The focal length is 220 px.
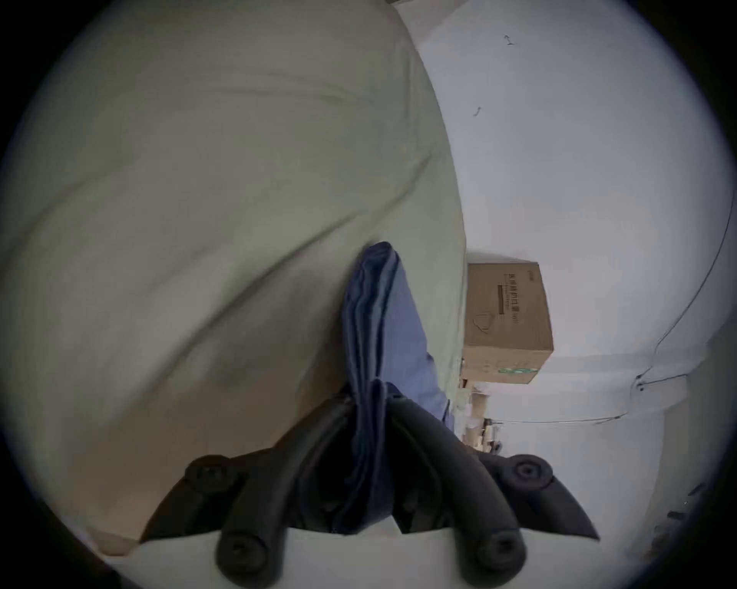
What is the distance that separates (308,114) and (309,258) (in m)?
0.094

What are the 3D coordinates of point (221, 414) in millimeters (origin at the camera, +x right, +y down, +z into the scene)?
(-66, 53, 73)

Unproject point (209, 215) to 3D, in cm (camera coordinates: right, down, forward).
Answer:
(-6.1, -3.1, 6.6)

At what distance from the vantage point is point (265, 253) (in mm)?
94

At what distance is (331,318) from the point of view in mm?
141

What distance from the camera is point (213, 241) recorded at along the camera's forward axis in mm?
70

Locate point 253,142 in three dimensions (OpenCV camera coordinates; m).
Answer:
(-0.053, -0.071, 0.076)

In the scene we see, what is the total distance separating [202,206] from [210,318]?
43mm

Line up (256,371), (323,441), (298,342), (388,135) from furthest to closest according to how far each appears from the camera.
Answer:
(388,135), (298,342), (256,371), (323,441)

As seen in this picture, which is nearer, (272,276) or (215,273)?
(215,273)

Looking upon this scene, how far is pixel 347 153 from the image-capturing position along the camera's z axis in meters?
0.145

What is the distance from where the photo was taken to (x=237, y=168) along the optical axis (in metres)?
0.072

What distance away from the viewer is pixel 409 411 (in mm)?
76

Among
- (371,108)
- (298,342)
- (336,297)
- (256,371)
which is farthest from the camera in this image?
(371,108)

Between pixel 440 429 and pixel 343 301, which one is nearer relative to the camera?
pixel 440 429

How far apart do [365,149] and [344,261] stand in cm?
10.9

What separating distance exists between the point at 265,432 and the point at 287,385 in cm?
3.0

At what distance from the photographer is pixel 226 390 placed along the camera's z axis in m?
0.077

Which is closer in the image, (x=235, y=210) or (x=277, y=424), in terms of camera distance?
(x=235, y=210)

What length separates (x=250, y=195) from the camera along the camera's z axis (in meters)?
0.082

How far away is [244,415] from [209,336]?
4.4 cm

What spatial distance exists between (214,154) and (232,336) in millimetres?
77

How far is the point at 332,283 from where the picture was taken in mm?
142
